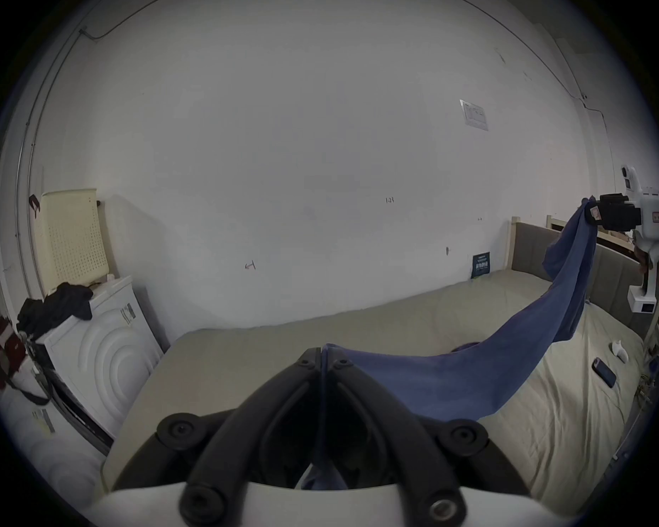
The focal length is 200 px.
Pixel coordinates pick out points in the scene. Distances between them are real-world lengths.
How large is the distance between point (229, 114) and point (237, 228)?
1.660 ft

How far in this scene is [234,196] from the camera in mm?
733

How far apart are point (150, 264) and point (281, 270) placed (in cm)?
68.2

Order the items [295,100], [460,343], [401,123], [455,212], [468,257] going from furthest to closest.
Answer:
[468,257]
[455,212]
[401,123]
[295,100]
[460,343]

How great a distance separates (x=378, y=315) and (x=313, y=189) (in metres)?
0.586

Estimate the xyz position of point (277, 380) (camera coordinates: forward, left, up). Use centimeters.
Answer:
(7.7, 2.3, -5.1)

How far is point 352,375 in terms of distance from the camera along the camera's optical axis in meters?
0.081

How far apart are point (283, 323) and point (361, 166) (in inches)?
31.02

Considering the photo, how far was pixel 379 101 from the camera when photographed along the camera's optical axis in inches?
27.63

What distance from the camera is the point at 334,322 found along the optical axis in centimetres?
81.5

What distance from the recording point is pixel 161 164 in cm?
62.0

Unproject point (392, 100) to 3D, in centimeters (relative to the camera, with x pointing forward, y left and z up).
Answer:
(70.6, -29.3, 75.6)

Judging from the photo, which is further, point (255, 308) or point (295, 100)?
point (255, 308)

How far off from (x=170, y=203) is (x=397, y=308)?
1.117 m

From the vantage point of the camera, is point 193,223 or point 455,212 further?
point 455,212

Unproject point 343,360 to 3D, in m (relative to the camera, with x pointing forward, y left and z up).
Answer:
(0.095, -0.007, -0.049)

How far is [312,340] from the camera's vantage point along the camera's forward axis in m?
0.703

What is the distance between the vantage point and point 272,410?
5.6 centimetres

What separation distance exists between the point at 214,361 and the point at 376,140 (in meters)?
1.095

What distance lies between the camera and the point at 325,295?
2.991 feet

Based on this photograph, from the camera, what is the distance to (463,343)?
1.797 feet

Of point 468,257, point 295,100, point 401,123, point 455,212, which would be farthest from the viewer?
point 468,257

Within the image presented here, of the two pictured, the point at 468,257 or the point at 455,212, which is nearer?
the point at 455,212
